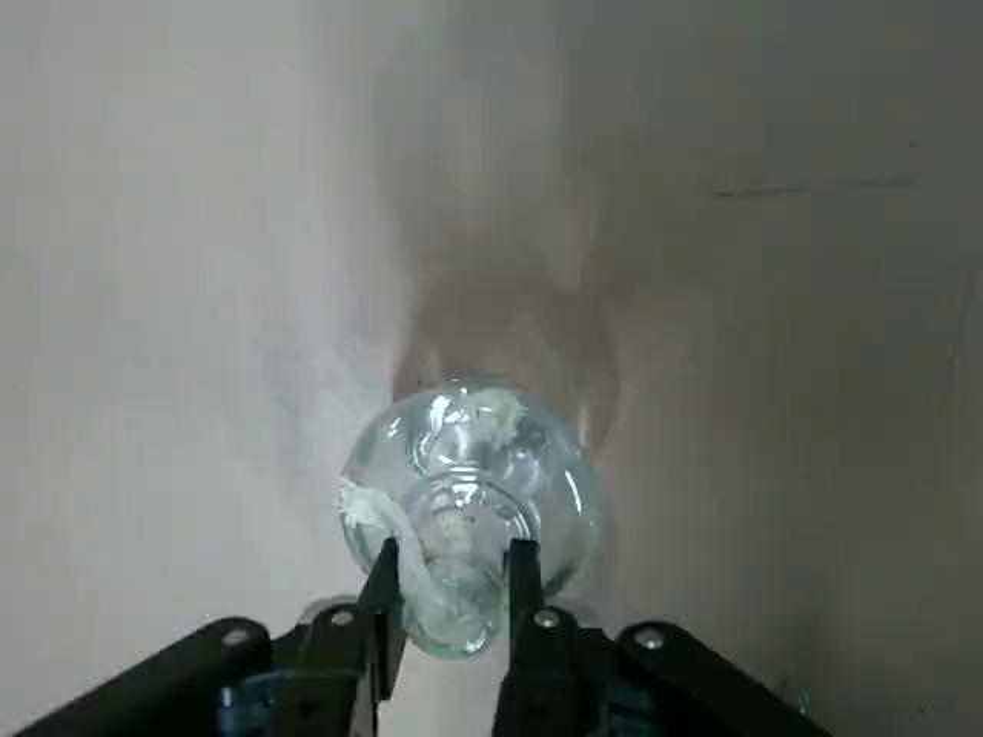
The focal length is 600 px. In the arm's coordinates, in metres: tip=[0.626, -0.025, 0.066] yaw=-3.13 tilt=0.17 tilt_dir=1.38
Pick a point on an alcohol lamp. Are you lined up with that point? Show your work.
Alcohol lamp: pixel (463, 495)
Spot straight below the gripper: (462, 570)
Offset right in the picture ≈ -0.001 m
Offset up in the picture ≈ 0.014 m
Picture right, in the arm's axes = (cos(yaw), sin(yaw)) = (cos(-3.13), sin(-3.13)) = (-1.000, -0.012)
Picture up, in the arm's axes = (-sin(yaw), cos(yaw)) = (0.012, -1.000)
Move = offset right · picture right + offset up · picture up = -0.001 · (-1.000, -0.012) + 0.014 · (0.012, -1.000) = (0.001, -0.014) m
Target = tip + move = (0.626, -0.025) + (0.001, -0.014) = (0.627, -0.039) m
Length of the move = √(0.001² + (-0.014)²) = 0.014 m
Lined up (within 0.02 m)? 0.014 < 0.02, so yes
